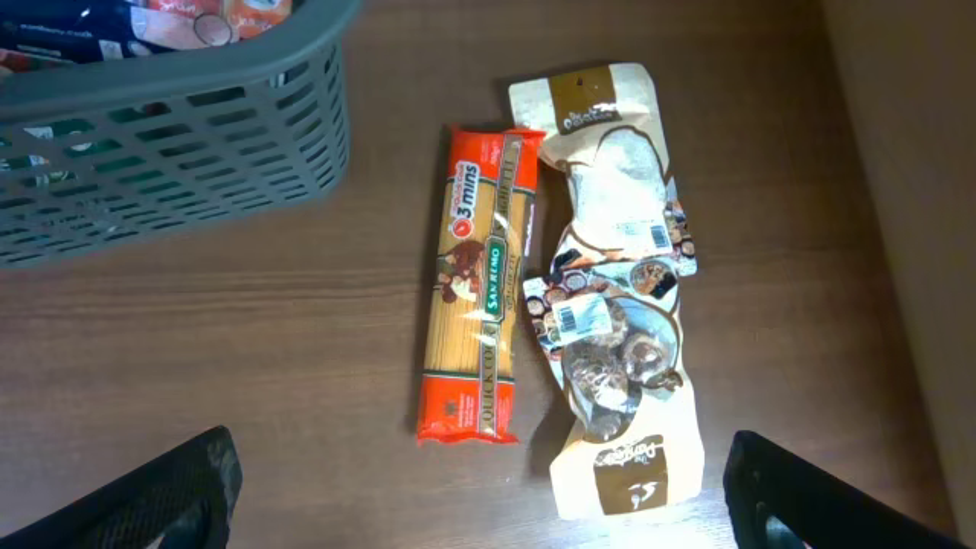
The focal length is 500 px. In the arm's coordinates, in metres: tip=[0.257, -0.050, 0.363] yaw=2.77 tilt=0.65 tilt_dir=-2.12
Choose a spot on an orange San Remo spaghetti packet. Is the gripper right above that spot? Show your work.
Orange San Remo spaghetti packet: at (493, 166)
Spot straight below the gripper: (433, 396)
Error right in the picture ≈ 0.051 m
Error up in the picture ≈ 0.212 m
Picture right, in the arm's axes = (cos(yaw), sin(yaw)) = (cos(2.77), sin(2.77)) = (-0.932, 0.363)
Picture up, in the arm's axes = (-sin(yaw), cos(yaw)) = (-0.363, -0.932)
Move = error right × picture right + error up × picture up = 0.051 × (-0.932, 0.363) + 0.212 × (-0.363, -0.932) = (-0.124, -0.179) m
Target = tip + move = (0.257, -0.050) + (-0.124, -0.179) = (0.133, -0.229) m
Length of the move = √((-0.124)² + (-0.179)²) = 0.218 m
Lined up (within 0.02 m)? 0.218 ≥ 0.02, so no
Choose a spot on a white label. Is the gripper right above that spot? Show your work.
White label: at (581, 313)
Spot straight below the gripper: (433, 396)
Error right in the picture ≈ 0.137 m
Error up in the picture ≈ 0.076 m
Picture right, in the arm's axes = (cos(yaw), sin(yaw)) = (cos(2.77), sin(2.77)) = (-0.932, 0.363)
Picture up, in the arm's axes = (-sin(yaw), cos(yaw)) = (-0.363, -0.932)
Move = error right × picture right + error up × picture up = 0.137 × (-0.932, 0.363) + 0.076 × (-0.363, -0.932) = (-0.155, -0.021) m
Target = tip + move = (0.257, -0.050) + (-0.155, -0.021) = (0.102, -0.071) m
Length of the move = √((-0.155)² + (-0.021)²) = 0.156 m
Lined up (within 0.02 m)? 0.156 ≥ 0.02, so no
